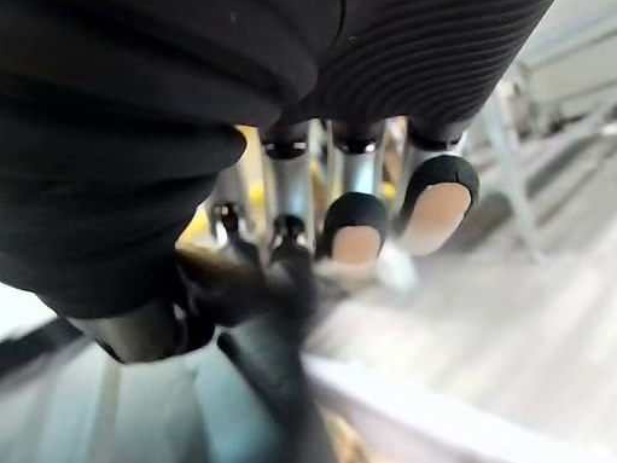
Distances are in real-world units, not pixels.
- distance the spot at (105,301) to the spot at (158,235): 1.8 centimeters
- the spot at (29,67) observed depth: 3.9 centimeters
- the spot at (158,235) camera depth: 6.5 centimeters
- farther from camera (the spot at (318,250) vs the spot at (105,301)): The spot at (318,250)
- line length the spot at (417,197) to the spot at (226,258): 5.7 centimeters
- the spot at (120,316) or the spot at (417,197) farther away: The spot at (417,197)
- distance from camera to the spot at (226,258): 9.8 centimeters
